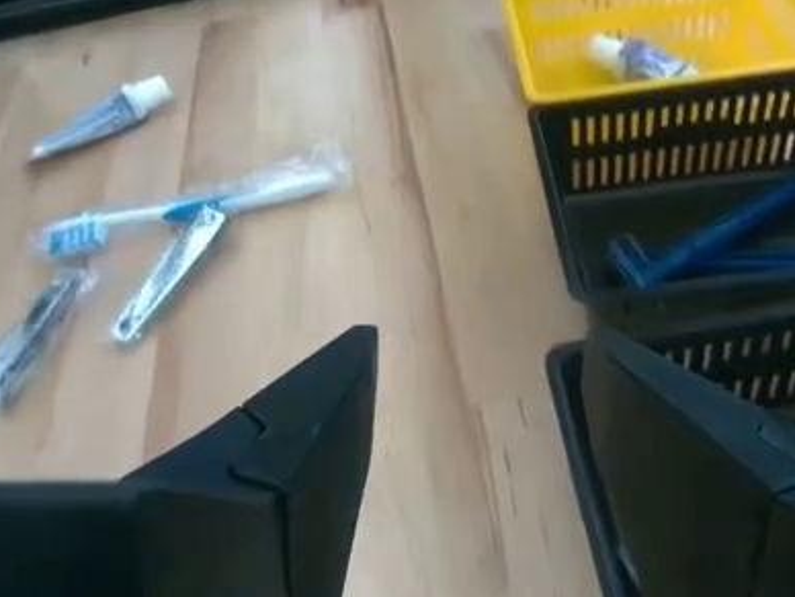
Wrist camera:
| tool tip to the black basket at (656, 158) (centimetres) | 24.3 |
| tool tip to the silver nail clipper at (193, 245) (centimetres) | 26.4 |
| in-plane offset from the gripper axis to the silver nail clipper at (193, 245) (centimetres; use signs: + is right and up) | -13.1, -6.6 |
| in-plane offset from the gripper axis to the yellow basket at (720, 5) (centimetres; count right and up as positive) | 15.5, 4.7 |
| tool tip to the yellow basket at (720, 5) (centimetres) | 34.9 |
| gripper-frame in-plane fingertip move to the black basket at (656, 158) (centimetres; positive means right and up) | 9.9, -2.2 |
